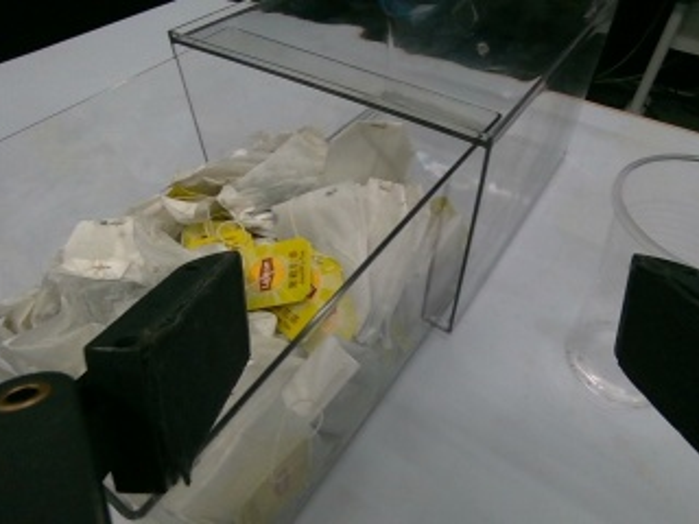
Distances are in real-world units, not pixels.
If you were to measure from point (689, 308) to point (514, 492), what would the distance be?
0.450ft

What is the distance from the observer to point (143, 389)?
6.5cm

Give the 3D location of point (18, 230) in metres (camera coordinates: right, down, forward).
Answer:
(-0.133, -0.013, 0.203)

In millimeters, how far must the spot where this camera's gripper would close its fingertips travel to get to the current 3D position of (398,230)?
30

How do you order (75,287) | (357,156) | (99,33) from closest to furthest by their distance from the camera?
(75,287)
(357,156)
(99,33)

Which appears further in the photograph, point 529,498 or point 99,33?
point 99,33

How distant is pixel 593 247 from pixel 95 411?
0.274 metres

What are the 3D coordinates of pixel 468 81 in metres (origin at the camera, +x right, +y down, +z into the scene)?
(0.090, -0.136, 0.350)

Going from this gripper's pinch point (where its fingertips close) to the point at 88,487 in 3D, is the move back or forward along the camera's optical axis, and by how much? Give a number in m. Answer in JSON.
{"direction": "back", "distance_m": 0.062}

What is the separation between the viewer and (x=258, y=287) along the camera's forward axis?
0.190 meters

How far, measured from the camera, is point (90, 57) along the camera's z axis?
1.511 ft

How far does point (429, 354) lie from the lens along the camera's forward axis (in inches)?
8.89

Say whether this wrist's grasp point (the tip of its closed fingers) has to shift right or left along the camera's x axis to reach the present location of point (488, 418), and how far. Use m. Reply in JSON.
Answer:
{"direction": "right", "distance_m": 0.042}

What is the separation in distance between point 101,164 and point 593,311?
220 mm

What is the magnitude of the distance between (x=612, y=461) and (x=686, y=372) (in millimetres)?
140

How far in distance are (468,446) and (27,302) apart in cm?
17.7

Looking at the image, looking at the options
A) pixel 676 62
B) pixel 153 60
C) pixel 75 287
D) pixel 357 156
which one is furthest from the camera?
pixel 676 62

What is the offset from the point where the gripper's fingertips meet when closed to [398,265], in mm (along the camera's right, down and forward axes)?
(-3, -8, 40)

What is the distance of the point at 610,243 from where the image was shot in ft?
0.545

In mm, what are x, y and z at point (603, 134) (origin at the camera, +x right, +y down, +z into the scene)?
(200, -100, 355)

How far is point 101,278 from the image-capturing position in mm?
184

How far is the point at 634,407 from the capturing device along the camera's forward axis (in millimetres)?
202

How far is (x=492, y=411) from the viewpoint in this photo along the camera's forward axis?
0.671 feet

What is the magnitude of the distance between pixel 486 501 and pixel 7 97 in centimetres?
46.4

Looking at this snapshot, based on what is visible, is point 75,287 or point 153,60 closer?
point 75,287

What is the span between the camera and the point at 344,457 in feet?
0.639
